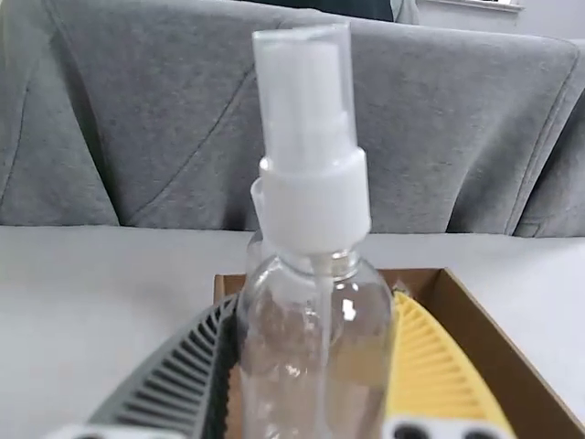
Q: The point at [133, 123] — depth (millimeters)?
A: About 358 millimeters
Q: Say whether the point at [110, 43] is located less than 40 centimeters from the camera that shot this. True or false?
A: True
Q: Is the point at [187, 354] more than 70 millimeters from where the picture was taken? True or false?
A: True
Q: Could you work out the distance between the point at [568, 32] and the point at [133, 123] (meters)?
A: About 2.667 meters
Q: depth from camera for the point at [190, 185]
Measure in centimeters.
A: About 39.7 centimeters
